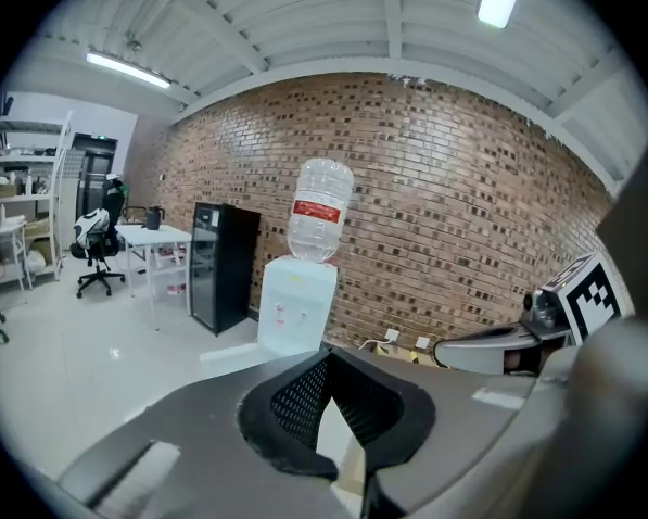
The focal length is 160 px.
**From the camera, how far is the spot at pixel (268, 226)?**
130.3 cm

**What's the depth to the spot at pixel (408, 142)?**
89.4 cm

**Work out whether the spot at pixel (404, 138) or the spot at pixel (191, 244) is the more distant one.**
the spot at pixel (191, 244)

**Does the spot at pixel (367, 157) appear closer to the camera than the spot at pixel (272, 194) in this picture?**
yes

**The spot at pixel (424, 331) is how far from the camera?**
101.8 cm

